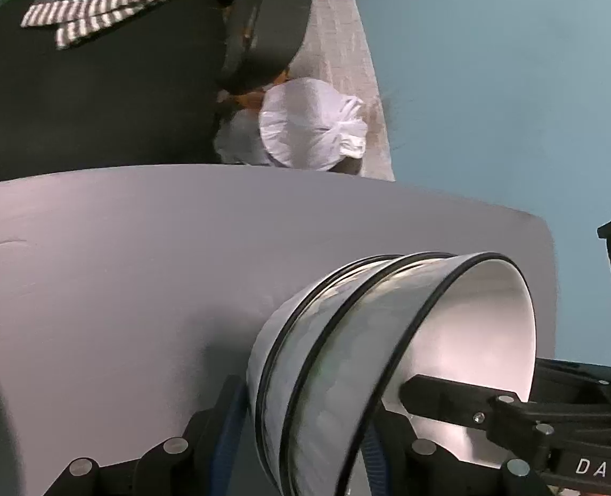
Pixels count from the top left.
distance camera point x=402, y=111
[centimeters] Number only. 52.0
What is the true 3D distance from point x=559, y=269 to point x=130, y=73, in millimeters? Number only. 561
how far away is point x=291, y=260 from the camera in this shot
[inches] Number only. 6.2
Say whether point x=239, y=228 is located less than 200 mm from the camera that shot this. Yep.
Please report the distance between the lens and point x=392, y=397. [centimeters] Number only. 14.1
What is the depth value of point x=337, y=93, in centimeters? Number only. 55.7
